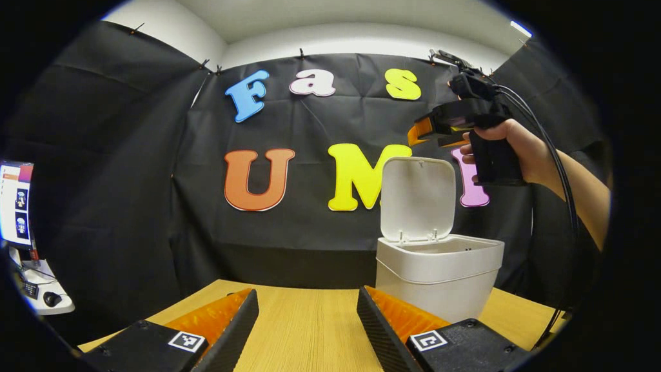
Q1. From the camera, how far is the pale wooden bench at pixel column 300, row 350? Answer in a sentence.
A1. It's about 0.293m away.

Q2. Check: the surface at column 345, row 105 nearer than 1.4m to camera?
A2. Yes.

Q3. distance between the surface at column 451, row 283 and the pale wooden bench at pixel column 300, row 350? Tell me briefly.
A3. Around 0.337m, point to point.

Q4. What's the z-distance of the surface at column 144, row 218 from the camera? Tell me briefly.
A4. Close to 0.531m.

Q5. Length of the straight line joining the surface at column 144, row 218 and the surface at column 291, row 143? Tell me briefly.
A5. Approximately 0.693m.

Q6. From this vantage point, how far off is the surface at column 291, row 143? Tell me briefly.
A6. 0.829m, roughly.

